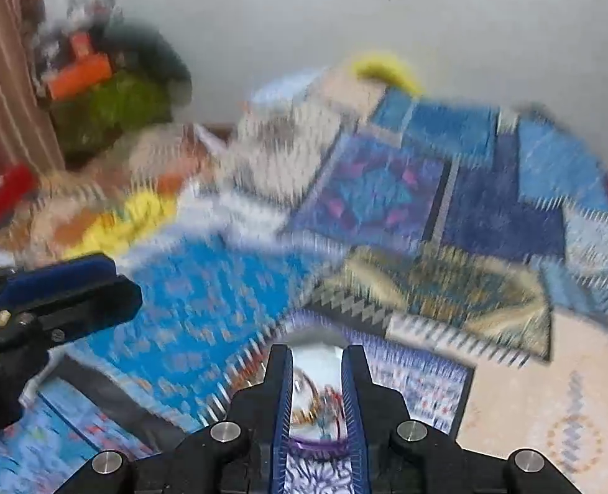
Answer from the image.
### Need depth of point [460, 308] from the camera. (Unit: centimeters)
34.2 cm

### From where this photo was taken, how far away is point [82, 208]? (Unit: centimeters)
88.9 cm

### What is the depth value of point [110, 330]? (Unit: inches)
14.0 in

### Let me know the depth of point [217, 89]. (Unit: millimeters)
1664 mm

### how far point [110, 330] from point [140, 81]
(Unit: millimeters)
1545 mm

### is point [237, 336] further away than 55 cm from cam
no

